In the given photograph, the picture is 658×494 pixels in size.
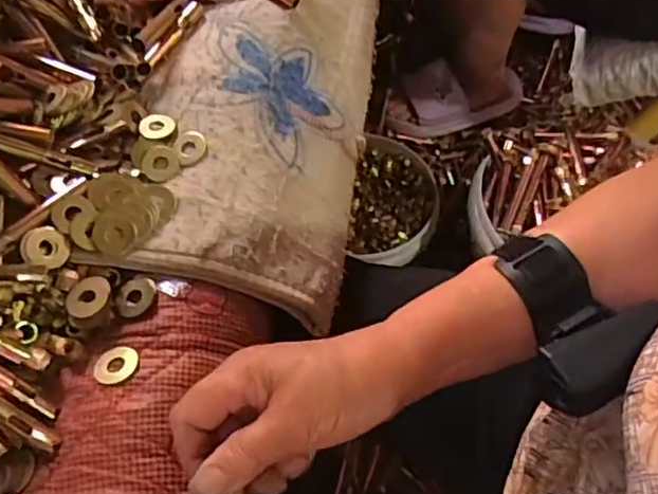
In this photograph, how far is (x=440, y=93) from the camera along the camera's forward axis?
3.178 ft

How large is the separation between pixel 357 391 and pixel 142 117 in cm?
26.4

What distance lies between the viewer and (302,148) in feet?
1.52

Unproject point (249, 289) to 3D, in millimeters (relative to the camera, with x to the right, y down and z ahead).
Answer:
(-50, 27, 399)

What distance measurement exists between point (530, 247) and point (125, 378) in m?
0.23

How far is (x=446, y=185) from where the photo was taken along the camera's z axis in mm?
1009

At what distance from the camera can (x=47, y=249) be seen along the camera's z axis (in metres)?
0.39

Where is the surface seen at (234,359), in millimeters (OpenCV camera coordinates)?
(-46, 55, 310)

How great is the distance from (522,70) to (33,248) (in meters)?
0.95

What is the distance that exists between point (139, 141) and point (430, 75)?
2.095 feet

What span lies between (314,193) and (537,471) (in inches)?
9.23

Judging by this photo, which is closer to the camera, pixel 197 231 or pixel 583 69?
pixel 197 231

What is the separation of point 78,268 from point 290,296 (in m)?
0.13

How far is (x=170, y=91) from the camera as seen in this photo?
0.46 m

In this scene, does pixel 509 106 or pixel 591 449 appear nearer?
pixel 591 449

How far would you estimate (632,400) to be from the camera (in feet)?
0.90

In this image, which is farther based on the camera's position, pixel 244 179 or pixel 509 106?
pixel 509 106

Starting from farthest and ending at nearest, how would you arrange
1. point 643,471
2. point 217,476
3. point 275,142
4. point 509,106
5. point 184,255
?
point 509,106 > point 275,142 > point 184,255 > point 217,476 > point 643,471

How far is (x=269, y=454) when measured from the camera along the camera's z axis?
291 mm

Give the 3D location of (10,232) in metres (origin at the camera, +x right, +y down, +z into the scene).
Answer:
(-0.186, -0.009, 0.377)

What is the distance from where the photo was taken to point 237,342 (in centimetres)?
38.7

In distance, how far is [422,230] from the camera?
781mm

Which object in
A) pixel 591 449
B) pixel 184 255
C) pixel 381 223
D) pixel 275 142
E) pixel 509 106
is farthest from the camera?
pixel 509 106
